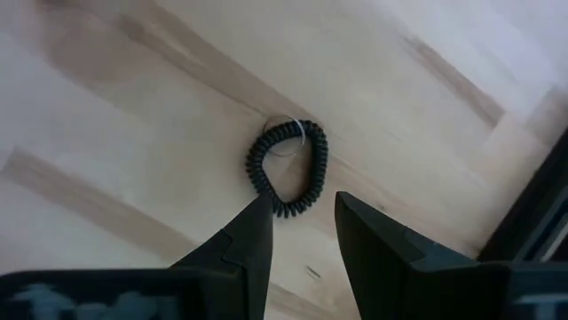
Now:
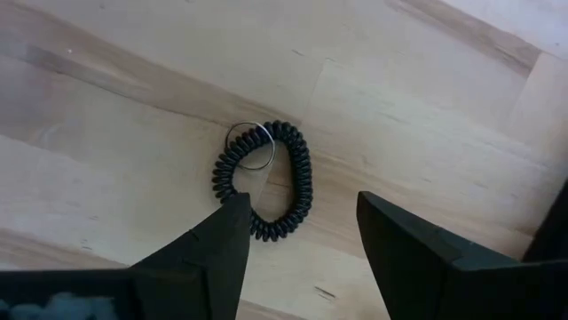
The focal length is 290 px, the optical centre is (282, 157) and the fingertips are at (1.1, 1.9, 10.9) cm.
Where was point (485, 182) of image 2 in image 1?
[449, 202]
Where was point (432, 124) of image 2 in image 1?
[419, 148]
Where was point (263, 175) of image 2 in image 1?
[286, 162]
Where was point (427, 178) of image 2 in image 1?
[408, 189]
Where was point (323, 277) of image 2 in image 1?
[315, 258]
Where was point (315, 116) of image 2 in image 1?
[335, 123]
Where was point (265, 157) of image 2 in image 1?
[292, 148]
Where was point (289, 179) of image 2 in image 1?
[306, 169]
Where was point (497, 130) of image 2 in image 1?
[464, 163]
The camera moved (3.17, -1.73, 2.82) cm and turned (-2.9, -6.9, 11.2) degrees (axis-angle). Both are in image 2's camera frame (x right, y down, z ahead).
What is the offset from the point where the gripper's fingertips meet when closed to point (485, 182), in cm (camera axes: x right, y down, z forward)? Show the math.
Match in image 1: (449, 202)
Lens distortion: small
With the camera's turn undone = (449, 202) rotated by (2.9, 6.9, -11.2) degrees = (503, 151)
Shift in y = 151 - 182 = -31 px
Pixels from centre = 151 - 157 = -6 px
Depth = (focal length * move down - pixels from centre * move ahead) / shift = (290 * (-1.73) - (-6) * 2.82) / (-31) = (-501.7 - (-16.92)) / (-31) = -484.78 / (-31) = 15.6 cm
Right of the camera = (x - centre x) * depth / focal length = (485 - 282) * 15.6 / 290 = 10.9 cm
Down from the camera = (y - centre y) * depth / focal length = (182 - 157) * 15.6 / 290 = 1.3 cm
Offset = (right, down, depth) - fingertips = (10.9, 1.3, 15.6) - (1.1, 1.9, 10.9) = (9.8, -0.6, 4.7) cm
Between the fingers? no
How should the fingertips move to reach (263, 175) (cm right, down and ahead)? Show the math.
Match in image 1: (286, 162)
Lens distortion: small
With the camera's turn undone = (286, 162) rotated by (2.9, 6.9, -11.2) degrees = (320, 143)
Shift in x = 320 - 263 = 57 px
Pixels from centre = 320 - 282 = 38 px
Depth = (focal length * move right - pixels from centre * move ahead) / shift = (290 * 3.17 - 38 * 2.82) / 57 = (919.3 - 107.16) / 57 = 812.14 / 57 = 14.2 cm
Right of the camera = (x - centre x) * depth / focal length = (263 - 282) * 14.2 / 290 = -0.9 cm
Down from the camera = (y - centre y) * depth / focal length = (175 - 157) * 14.2 / 290 = 0.9 cm
Offset = (right, down, depth) - fingertips = (-0.9, 0.9, 14.2) - (1.1, 1.9, 10.9) = (-2.0, -1.0, 3.3) cm
Between the fingers? no
